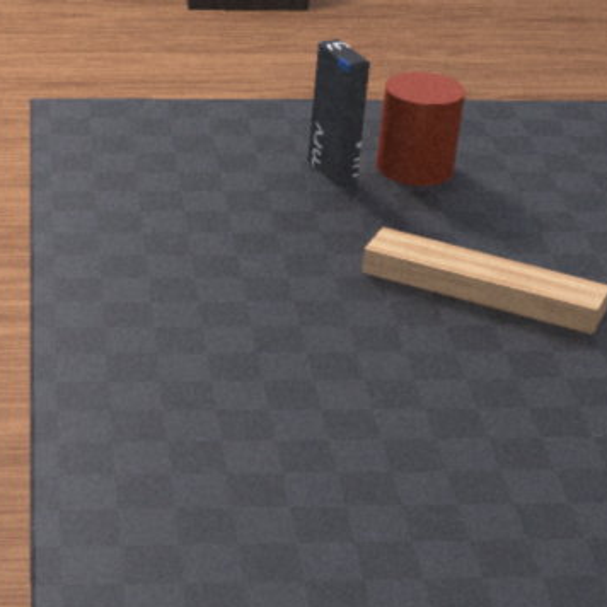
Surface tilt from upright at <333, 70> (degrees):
0°
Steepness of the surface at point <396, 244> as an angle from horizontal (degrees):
0°
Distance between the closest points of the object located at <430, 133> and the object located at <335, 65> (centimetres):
1.8 centimetres
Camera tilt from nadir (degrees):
60°
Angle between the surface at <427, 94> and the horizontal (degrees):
0°
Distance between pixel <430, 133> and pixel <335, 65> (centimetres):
6.2 centimetres
